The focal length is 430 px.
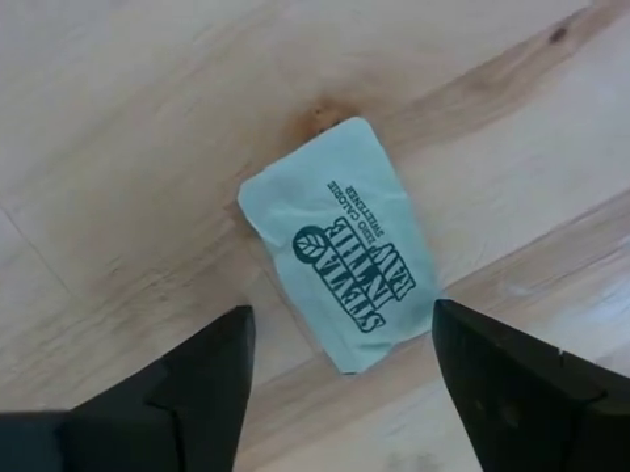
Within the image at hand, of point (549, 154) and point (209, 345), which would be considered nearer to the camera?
point (209, 345)

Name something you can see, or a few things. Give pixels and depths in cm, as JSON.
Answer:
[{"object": "packet", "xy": [340, 245], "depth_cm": 9.5}]

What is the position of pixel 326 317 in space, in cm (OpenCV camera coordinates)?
(0.2, 1.9, 9.9)

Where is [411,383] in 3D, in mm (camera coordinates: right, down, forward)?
(26, 41, 117)

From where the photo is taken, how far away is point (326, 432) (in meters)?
0.117

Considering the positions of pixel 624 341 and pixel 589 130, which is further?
pixel 624 341

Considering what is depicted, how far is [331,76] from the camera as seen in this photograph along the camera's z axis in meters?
0.091

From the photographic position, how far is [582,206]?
0.110 m

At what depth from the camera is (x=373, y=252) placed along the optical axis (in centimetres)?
9.6

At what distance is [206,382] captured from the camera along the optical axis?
0.226 feet

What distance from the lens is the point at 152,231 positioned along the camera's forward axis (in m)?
0.093

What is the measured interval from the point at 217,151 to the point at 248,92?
1.4 cm

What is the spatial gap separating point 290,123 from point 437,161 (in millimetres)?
36

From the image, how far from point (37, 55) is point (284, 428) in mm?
104

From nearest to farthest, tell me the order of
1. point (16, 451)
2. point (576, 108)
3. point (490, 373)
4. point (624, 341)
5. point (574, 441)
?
1. point (16, 451)
2. point (574, 441)
3. point (490, 373)
4. point (576, 108)
5. point (624, 341)

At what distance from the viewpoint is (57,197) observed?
88 mm

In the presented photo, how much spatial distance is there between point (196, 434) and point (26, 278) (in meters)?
0.057

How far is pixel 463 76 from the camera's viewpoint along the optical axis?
96 millimetres
